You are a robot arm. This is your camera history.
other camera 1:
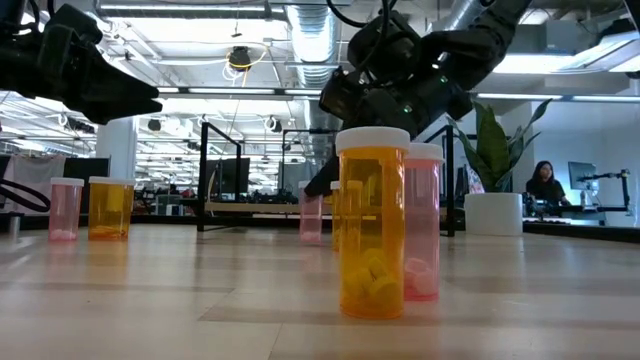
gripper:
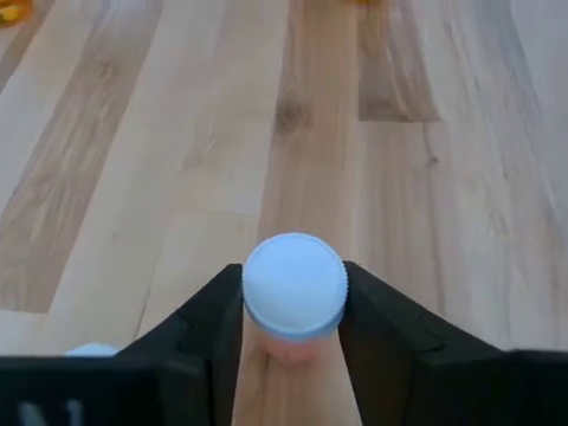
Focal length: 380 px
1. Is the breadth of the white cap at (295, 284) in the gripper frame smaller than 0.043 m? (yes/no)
yes
